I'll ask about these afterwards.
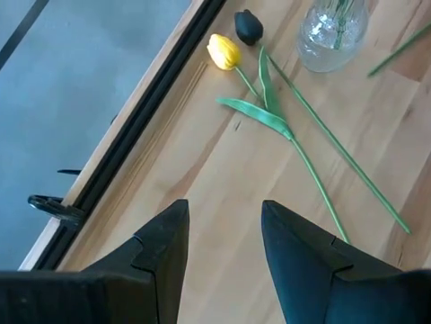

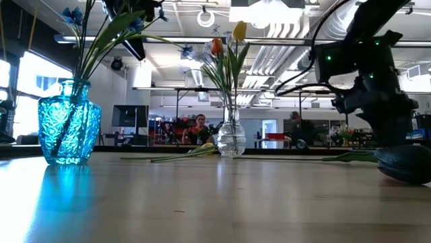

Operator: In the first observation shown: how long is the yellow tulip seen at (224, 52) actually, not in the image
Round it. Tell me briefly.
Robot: Approximately 5 centimeters.
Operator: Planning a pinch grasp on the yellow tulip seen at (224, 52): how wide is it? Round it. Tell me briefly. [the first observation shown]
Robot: That'd be about 3 centimeters.
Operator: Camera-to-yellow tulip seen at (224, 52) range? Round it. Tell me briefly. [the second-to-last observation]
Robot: It's 37 centimeters away.
